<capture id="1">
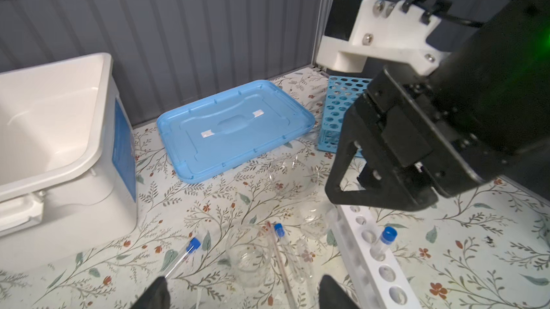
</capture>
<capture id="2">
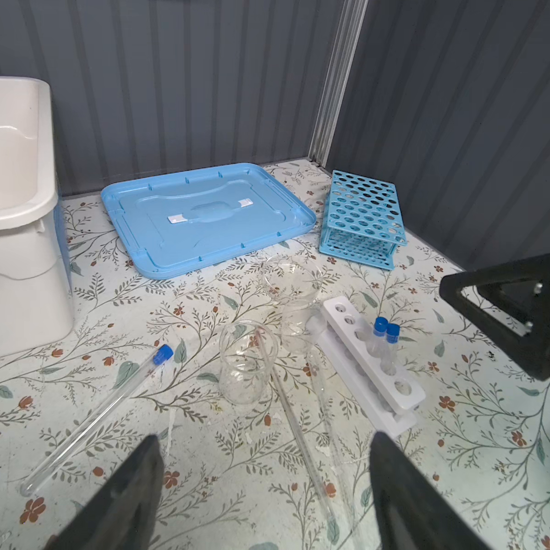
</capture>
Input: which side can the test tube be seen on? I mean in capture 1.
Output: right
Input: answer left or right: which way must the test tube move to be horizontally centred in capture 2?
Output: right
